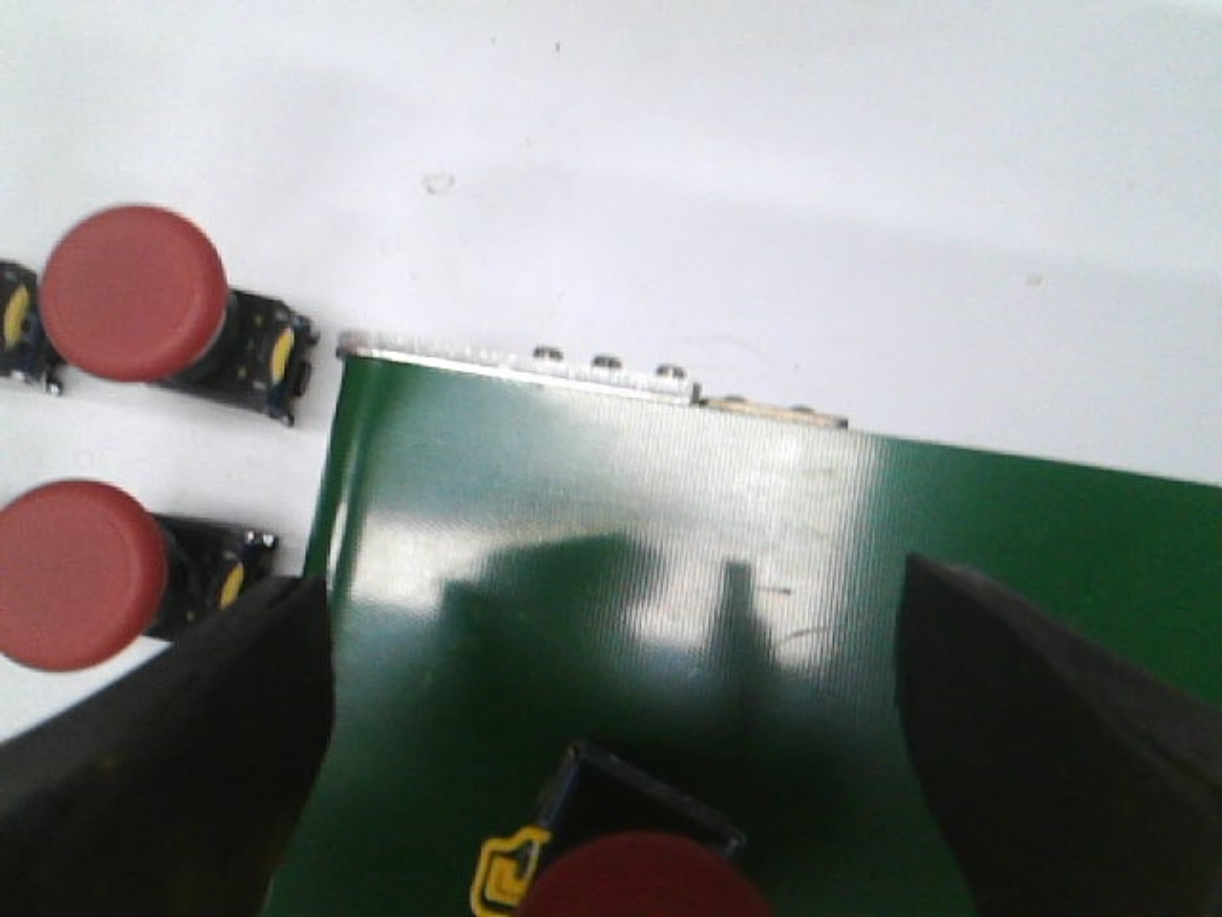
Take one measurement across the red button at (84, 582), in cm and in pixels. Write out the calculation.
True size ≈ 3.6 cm
Edges: (84, 482), (84, 665)
Size in the image = 665 − 482 = 183 px
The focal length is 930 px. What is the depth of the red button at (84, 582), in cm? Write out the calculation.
Distance from the camera = focal length × true size / size in the image = 930 × 3.6 / 183 = 18.3 cm
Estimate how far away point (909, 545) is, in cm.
19.9
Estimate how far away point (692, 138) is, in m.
0.285
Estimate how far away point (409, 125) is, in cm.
28.4
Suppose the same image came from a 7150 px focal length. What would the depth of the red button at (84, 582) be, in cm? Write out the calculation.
Distance from the camera = focal length × true size / size in the image = 7150 × 3.6 / 183 = 140.7 cm
